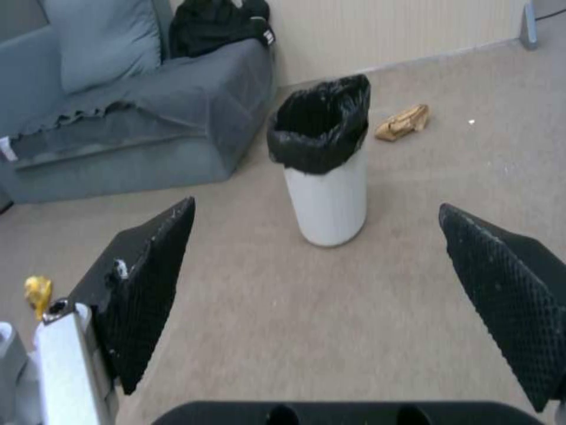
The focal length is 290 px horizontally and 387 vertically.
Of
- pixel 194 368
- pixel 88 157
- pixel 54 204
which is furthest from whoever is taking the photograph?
pixel 54 204

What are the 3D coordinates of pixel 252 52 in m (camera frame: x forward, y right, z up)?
(1.251, -0.135, 0.529)

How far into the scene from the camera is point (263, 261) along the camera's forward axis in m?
0.791

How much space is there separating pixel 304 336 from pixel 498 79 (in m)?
1.092

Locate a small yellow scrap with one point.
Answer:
[38, 291]

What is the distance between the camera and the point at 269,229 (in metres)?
0.873

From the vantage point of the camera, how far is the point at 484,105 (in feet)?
3.302

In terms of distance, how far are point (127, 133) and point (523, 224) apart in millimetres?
1266

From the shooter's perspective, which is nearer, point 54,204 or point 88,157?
point 88,157

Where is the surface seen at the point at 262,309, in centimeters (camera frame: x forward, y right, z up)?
(68.7, -4.9, -16.8)

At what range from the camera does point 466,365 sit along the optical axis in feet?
1.609

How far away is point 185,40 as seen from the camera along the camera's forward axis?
4.786 feet

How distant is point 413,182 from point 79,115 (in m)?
1.253

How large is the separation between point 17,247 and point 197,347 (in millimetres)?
1148

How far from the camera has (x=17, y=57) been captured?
1471 millimetres

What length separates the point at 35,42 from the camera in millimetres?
1533

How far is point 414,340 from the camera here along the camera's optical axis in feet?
1.779

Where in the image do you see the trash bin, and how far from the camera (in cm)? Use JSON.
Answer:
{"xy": [326, 195], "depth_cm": 67.6}

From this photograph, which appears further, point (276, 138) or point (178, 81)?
point (178, 81)
